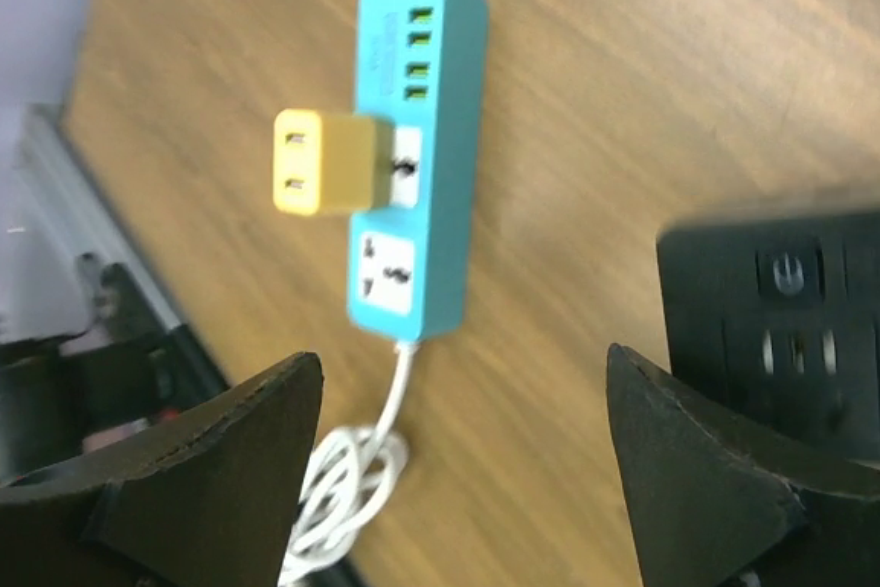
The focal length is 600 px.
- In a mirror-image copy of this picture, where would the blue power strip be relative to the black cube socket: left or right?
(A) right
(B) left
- A
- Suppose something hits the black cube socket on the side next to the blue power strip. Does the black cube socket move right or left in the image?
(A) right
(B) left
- A
